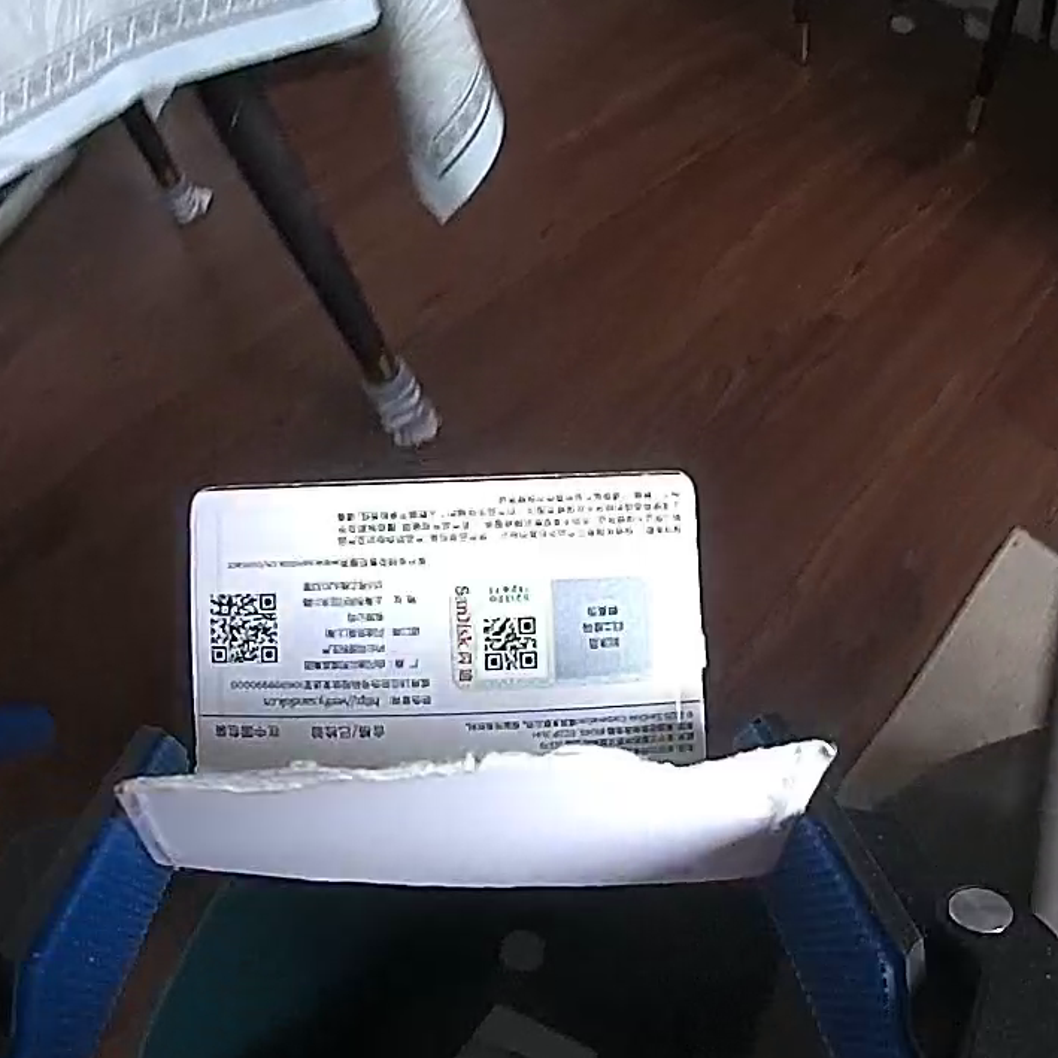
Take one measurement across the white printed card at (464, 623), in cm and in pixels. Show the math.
Actual span ≈ 6.7 cm
Edges: (190, 634), (701, 614)
Span in the image = √((701 - 190)² + (634 - 614)²) = 511 px
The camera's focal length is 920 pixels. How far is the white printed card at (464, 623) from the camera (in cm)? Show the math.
Distance = focal length × actual span / span in the image = 920 × 6.7 / 511 = 12.1 cm
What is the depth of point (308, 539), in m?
0.119
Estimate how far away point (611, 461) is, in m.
0.813
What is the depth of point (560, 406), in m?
0.861
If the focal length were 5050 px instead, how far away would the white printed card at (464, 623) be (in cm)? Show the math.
Distance = focal length × actual span / span in the image = 5050 × 6.7 / 511 = 66.2 cm
